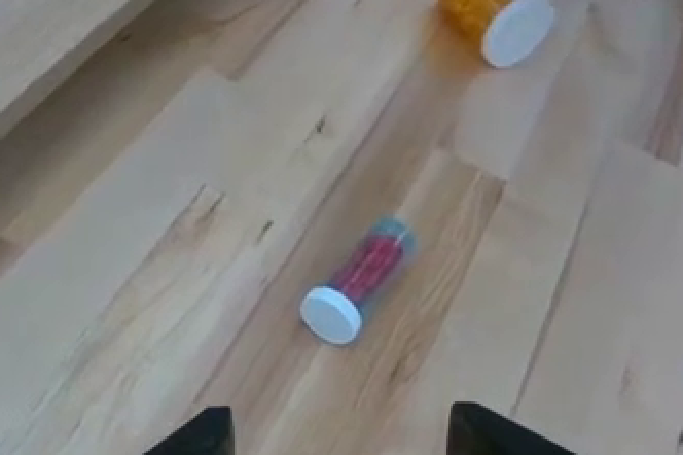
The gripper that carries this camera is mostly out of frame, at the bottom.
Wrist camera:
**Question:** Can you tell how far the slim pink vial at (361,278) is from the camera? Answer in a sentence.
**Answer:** The slim pink vial at (361,278) lies at roughly 292 mm from the camera.

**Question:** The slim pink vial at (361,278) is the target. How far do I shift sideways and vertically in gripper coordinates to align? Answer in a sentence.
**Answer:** In the gripper's own frame, pointing the fingers straight at the slim pink vial at (361,278) calls for a shift of 25 mm right and 28 mm down.

